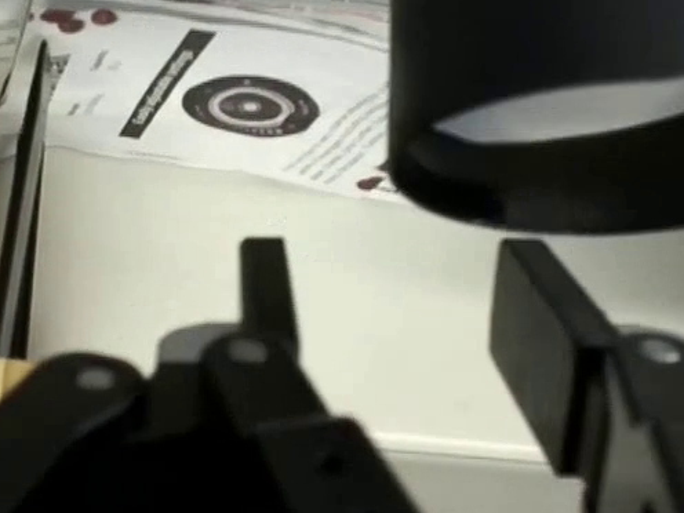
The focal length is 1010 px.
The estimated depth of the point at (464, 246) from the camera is 39.9 cm.
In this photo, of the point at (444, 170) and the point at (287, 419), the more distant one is the point at (444, 170).
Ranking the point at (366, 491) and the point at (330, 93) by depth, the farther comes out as the point at (330, 93).
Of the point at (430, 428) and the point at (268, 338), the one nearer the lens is the point at (268, 338).
